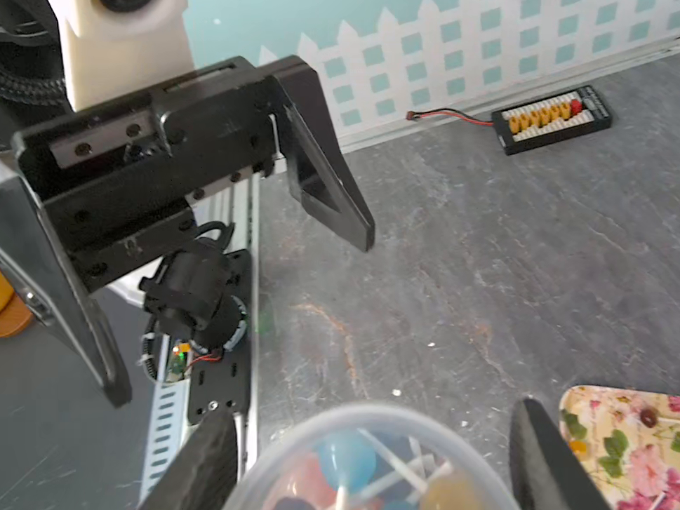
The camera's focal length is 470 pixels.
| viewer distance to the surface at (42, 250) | 0.154m |
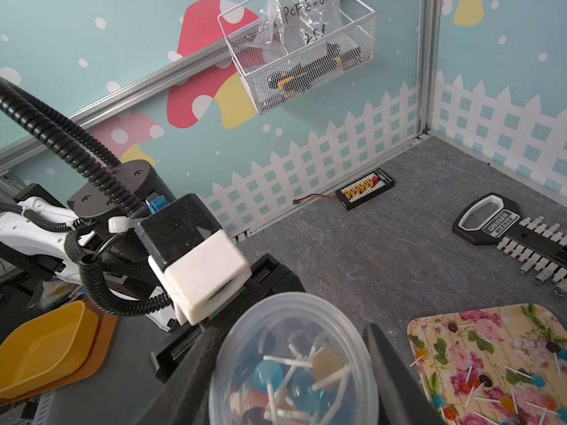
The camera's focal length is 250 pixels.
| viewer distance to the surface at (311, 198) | 0.743m |
